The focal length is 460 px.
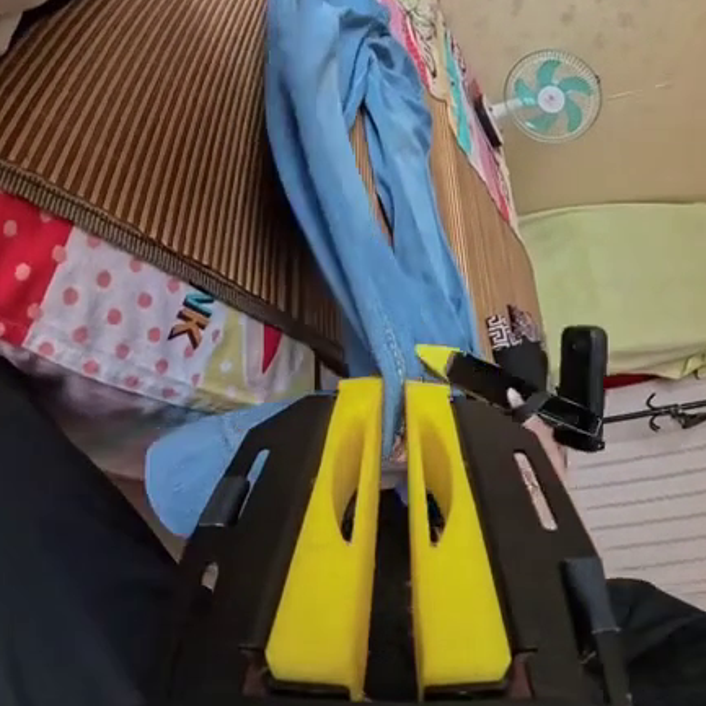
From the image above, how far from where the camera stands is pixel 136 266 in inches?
10.60

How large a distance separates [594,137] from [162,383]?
2341 mm

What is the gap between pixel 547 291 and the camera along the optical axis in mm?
2363

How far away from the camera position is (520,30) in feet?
4.87

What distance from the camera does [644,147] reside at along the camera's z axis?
1930mm

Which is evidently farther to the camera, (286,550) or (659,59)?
(659,59)

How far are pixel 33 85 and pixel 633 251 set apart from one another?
266.0 centimetres

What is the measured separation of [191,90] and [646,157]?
2464 millimetres

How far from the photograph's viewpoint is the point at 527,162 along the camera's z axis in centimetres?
213.9

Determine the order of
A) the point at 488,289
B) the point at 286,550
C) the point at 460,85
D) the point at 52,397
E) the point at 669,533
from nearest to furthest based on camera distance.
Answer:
1. the point at 286,550
2. the point at 52,397
3. the point at 488,289
4. the point at 460,85
5. the point at 669,533

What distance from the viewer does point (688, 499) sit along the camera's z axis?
208.2cm

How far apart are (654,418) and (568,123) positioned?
168.5 cm

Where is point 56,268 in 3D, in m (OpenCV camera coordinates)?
(-0.165, -0.049, 0.229)

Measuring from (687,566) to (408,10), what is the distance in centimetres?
288.6

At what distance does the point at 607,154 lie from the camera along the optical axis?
2019 millimetres

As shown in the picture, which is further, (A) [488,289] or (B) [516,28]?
(B) [516,28]

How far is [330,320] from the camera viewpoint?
1.354 ft

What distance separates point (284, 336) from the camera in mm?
386

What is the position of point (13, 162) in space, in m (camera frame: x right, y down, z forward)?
(-0.181, -0.103, 0.200)

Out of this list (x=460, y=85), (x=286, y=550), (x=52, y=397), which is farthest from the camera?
(x=460, y=85)

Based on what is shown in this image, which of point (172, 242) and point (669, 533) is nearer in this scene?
point (172, 242)

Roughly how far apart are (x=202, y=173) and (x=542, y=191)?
2.43 meters

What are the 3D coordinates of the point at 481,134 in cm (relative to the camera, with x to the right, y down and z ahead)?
(44.5, -79.1, 153.1)
